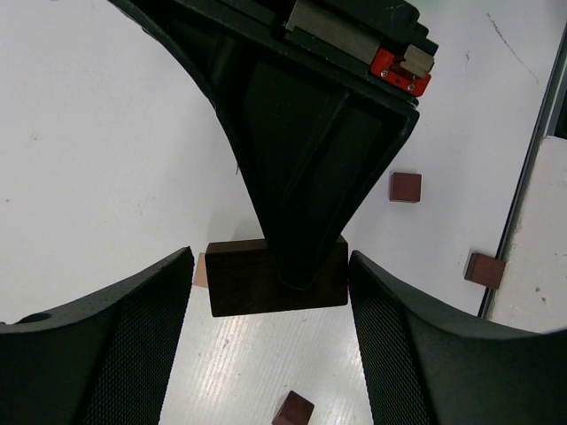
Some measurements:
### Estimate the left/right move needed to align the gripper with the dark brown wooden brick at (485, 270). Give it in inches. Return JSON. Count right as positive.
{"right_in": 8.3}

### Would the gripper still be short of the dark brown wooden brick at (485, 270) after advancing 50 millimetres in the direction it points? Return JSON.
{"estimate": true}

